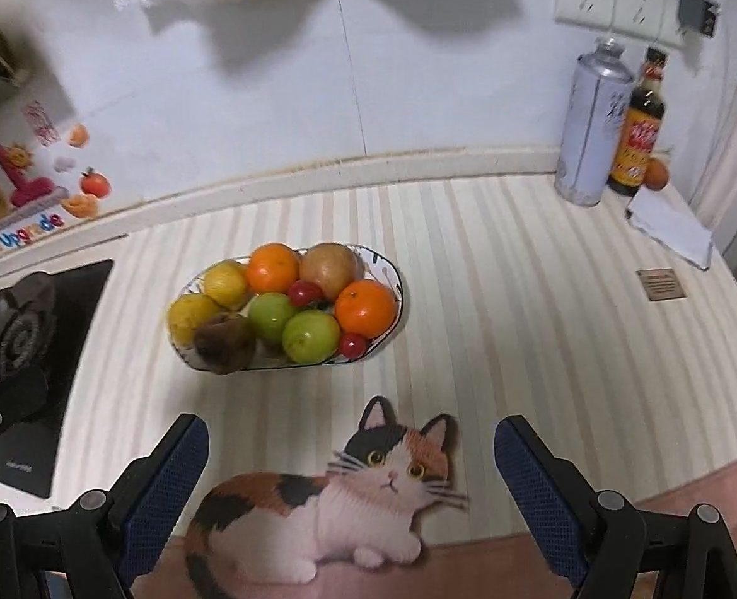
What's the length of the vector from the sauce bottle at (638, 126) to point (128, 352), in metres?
0.770 m or so.
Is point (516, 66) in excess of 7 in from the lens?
Yep.
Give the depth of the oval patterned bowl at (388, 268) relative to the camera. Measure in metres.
Roughly 0.439 m.
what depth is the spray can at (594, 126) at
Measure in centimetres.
I'd estimate 40.0 cm.
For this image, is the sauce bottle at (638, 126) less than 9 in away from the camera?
Nope.
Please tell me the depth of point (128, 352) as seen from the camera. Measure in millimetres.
445 mm, roughly.
